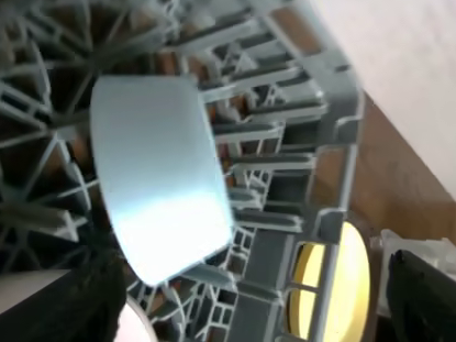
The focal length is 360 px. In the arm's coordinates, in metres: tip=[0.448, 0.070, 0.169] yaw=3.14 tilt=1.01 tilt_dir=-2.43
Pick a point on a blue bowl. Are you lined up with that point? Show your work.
Blue bowl: pixel (157, 188)
Going straight down, the gripper lands at: (31, 226)
Gap right in the image ≈ 0.020 m
Gap up in the image ≈ 0.022 m
Image right, in the arm's axes = (cos(yaw), sin(yaw)) = (cos(3.14), sin(3.14)) = (-1.000, 0.002)
Image up, in the arm's axes = (-sin(yaw), cos(yaw)) = (-0.002, -1.000)
Move = gap right × image right + gap up × image up = 0.020 × (-1.000, 0.002) + 0.022 × (-0.002, -1.000) = (-0.020, -0.022) m
Target = tip + move = (0.448, 0.070) + (-0.020, -0.022) = (0.428, 0.048) m
Length of the move = √((-0.020)² + (-0.022)²) = 0.030 m
Lined up (within 0.02 m)? 0.030 ≥ 0.02, so no
